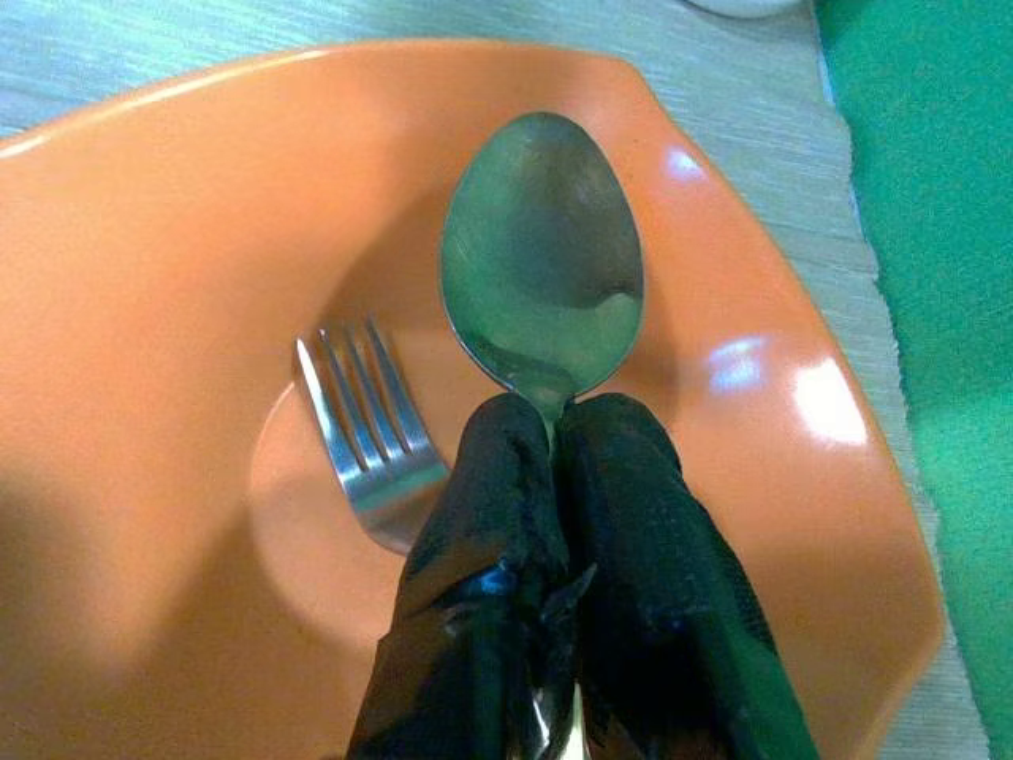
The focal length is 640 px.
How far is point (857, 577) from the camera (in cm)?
14.0
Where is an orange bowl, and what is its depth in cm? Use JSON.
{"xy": [198, 594], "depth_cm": 13.6}
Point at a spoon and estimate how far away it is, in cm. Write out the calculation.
Location: (540, 252)
Edge pixels: (462, 179), (630, 347)
Apparent size = sqrt((630 - 462)^2 + (347 - 179)^2) = 238 px
Real size: about 4.7 cm
Depth = focal length * real size / apparent size = 640 * 4.7 / 238 = 12.6 cm
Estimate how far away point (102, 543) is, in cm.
12.9
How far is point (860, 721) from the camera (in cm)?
12.6
